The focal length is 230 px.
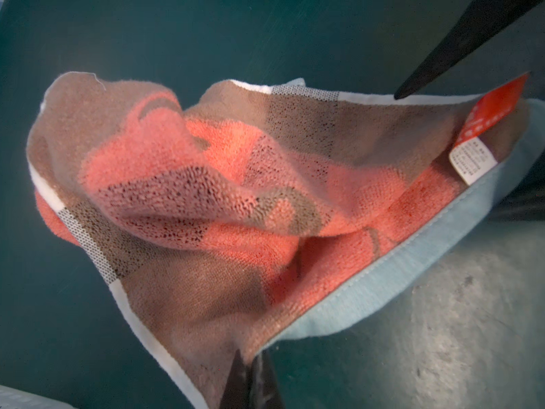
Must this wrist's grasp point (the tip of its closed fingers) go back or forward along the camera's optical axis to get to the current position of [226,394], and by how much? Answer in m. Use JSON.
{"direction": "back", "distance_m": 0.027}

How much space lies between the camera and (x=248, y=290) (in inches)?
4.70

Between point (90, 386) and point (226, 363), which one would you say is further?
point (90, 386)

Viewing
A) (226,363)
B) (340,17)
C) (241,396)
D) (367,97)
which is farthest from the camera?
(340,17)

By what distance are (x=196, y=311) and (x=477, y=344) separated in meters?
0.150

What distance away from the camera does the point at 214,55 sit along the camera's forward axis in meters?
0.189

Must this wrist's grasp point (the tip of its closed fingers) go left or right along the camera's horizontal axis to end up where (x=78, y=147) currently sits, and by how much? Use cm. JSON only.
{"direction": "left", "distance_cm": 8.3}

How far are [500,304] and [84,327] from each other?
27.4 centimetres

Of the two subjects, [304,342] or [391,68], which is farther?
[391,68]

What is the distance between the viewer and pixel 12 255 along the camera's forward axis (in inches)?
7.32

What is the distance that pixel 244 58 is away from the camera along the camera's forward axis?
0.603ft

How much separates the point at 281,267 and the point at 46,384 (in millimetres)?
216

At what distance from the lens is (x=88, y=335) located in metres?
0.161

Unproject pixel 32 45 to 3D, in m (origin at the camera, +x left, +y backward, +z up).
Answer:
(0.259, -0.230, 0.160)

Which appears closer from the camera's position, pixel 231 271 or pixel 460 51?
pixel 460 51

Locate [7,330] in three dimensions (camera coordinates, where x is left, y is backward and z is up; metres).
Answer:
(0.235, -0.173, -0.103)

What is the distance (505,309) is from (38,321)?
0.326 metres

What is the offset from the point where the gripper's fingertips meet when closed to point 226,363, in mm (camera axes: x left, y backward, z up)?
(10, -3, -8)

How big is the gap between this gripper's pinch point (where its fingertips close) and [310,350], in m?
0.064

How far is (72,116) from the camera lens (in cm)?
11.2

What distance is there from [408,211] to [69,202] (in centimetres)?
17.2

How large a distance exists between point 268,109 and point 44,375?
262mm

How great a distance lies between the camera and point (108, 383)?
152 millimetres

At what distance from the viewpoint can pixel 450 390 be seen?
0.126 m

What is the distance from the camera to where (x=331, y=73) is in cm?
17.0

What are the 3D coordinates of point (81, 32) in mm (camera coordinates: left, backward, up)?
(193, -220, 162)

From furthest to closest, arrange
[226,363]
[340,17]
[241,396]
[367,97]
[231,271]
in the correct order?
1. [340,17]
2. [367,97]
3. [231,271]
4. [226,363]
5. [241,396]
